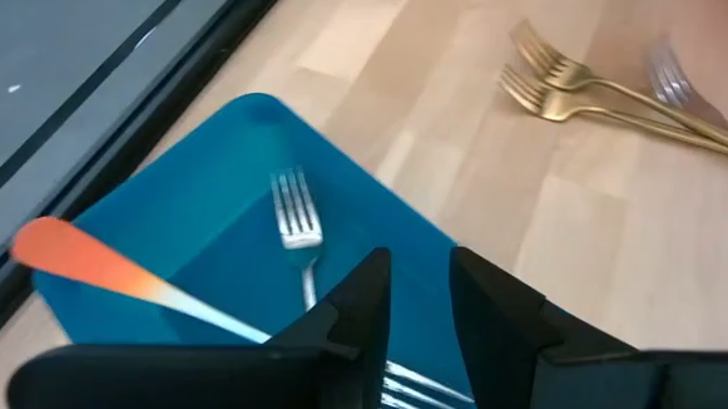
Prompt: are my fingertips left of the blue container located at (186, 217)?
Response: no

Prompt: To back off from the steel-tined fork located at (295, 207), should the gripper slide right or left?
Response: right

